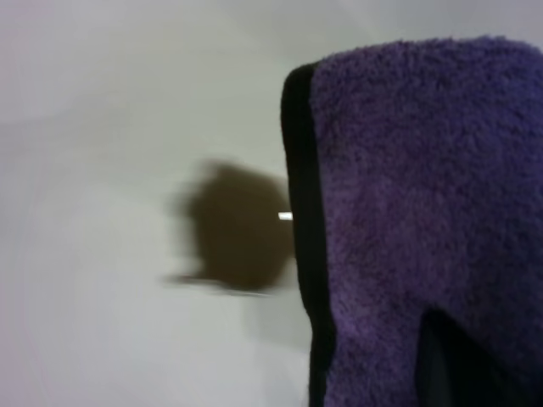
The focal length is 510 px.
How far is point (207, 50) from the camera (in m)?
0.194
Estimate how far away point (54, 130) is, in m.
0.203
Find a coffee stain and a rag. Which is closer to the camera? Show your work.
Coffee stain: at (242, 238), depth ~ 19.9 cm
Rag: at (423, 220), depth ~ 10.7 cm
Compare the depths: 10.7 < 19.9
Closer to the camera: rag
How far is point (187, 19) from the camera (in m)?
0.194
